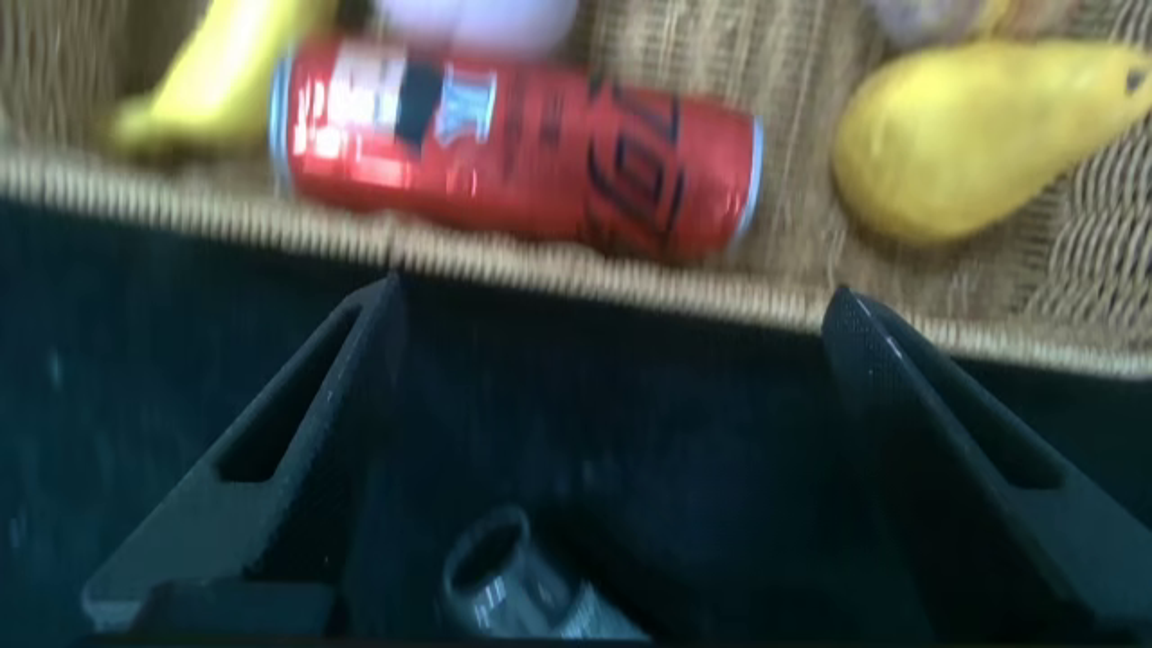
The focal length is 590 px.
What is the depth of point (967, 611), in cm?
7.9
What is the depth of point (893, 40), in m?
0.235
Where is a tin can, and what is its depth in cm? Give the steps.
Pixel: (533, 152)
Edges: (270, 108), (758, 188)
Apparent size = √((758 − 270)² + (188 − 108)²) = 495 px
Physical size ≈ 15.0 cm
Depth = focal length × physical size ÷ apparent size = 590 × 15.0 ÷ 495 = 17.9 cm
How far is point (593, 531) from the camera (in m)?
0.254
